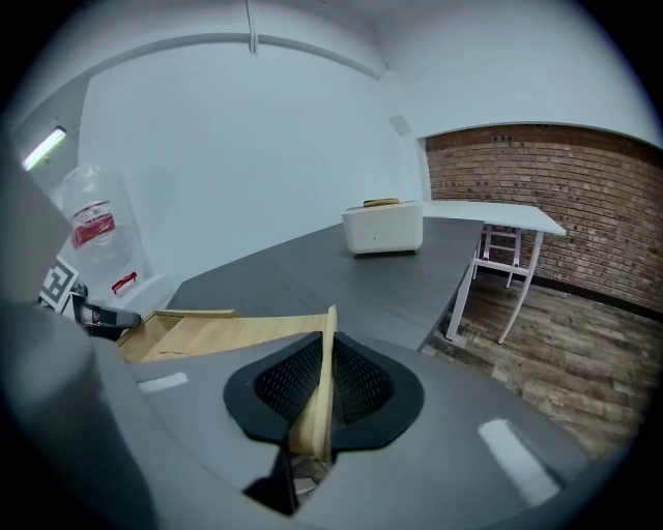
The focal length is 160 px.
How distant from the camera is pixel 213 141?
51.3 centimetres

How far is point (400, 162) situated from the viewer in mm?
1299

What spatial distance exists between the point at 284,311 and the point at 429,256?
355 mm

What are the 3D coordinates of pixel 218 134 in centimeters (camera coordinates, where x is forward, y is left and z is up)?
(51.2, 52.7, 60.2)

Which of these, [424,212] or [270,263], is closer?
[270,263]

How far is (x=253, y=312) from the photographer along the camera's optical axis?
0.29 m

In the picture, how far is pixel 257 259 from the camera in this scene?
2.050ft

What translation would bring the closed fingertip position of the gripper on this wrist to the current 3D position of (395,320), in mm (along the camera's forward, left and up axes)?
(96, -97, -28)

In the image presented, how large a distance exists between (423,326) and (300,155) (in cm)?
95.5

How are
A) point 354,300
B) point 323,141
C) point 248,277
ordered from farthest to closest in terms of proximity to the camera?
point 323,141 → point 248,277 → point 354,300

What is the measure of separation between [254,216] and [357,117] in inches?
42.27

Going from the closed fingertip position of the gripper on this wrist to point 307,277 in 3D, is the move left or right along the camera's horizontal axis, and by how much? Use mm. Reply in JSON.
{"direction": "left", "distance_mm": 51}

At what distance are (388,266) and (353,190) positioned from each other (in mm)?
861

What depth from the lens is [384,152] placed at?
1.16m

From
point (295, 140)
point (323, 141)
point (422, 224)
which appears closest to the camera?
point (422, 224)

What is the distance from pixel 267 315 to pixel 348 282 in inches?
6.82

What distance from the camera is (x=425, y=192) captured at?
4.512 feet

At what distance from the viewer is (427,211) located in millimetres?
865

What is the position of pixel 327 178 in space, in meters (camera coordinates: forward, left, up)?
(0.905, 0.018, 0.522)

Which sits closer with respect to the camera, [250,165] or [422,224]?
[422,224]

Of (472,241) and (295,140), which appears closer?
(472,241)

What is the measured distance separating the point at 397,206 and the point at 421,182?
1.39m

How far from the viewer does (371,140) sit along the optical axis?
3.427 feet

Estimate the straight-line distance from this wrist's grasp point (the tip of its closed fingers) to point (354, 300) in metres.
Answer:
0.17

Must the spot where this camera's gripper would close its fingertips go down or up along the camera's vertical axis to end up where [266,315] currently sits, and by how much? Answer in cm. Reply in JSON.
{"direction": "down", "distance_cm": 4.5}

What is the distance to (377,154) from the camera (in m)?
1.11

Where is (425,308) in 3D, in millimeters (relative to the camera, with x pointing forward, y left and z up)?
(206, -140, -69)
